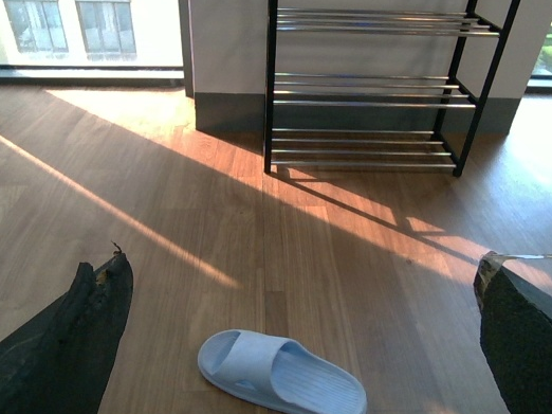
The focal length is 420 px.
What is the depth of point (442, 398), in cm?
58.0
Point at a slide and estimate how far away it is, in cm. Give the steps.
Position in the image: (283, 378)
Endpoints: (201, 347), (367, 403)
Size in the image = sqrt((367 - 201)^2 + (403 - 347)^2) = 175 px
Actual size: about 24.4 cm
Depth = focal length * actual size / size in the image = 420 * 24.4 / 175 = 58.6 cm
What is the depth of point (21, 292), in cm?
70.7
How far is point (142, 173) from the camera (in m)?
1.026
